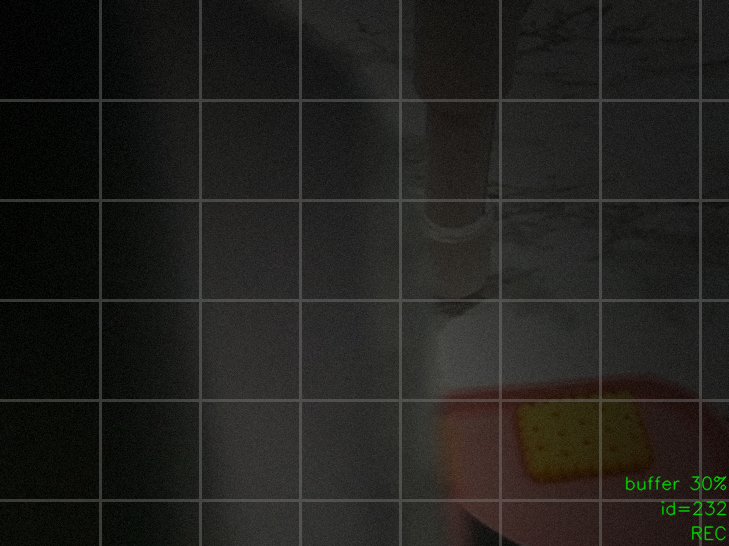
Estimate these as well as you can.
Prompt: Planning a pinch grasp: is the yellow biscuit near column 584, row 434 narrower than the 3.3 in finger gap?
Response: Yes.

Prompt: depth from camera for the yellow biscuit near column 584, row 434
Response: About 12.4 in.

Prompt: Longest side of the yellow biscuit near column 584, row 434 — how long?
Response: About 1.9 in.

